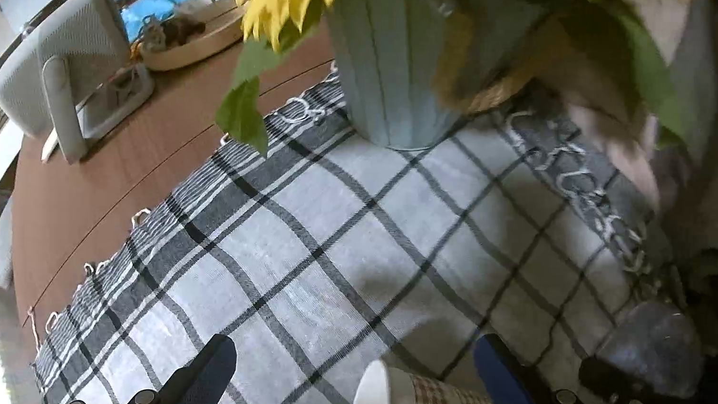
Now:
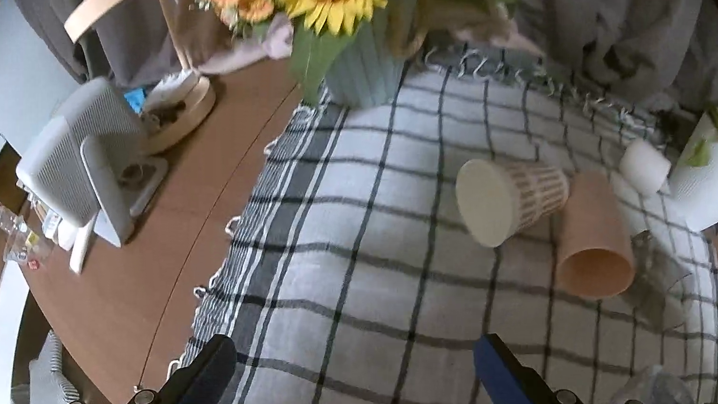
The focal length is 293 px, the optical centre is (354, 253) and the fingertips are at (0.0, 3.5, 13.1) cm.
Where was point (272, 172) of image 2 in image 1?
[206, 176]
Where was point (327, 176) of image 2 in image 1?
[247, 225]
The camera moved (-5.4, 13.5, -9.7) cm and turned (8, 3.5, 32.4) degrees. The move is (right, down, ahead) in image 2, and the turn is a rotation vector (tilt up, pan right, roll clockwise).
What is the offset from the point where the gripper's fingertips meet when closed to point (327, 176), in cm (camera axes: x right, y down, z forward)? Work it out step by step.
Same point in image 1: (247, 225)
Lens distortion: small
With the camera's turn undone = (247, 225) rotated by (-8, -3.5, -32.4) degrees = (239, 333)
Parallax in y = 333 - 176 = 157 px
Pixels from centre = 333 - 253 = 80 px
Depth = (focal length * move down - pixels from centre * move ahead) / parallax = (293 * 13.5 - 80 * (-9.7)) / 157 = (3955.5 - (-776)) / 157 = 4731.5 / 157 = 30.1 cm
Right of the camera: about -2.9 cm
Down from the camera: about -8.2 cm
Offset = (right, down, depth) - fingertips = (-2.9, -8.2, 30.1) - (0.0, 3.5, 13.1) = (-2.9, -11.7, 17.0) cm
Is that point where the fingertips would close? no
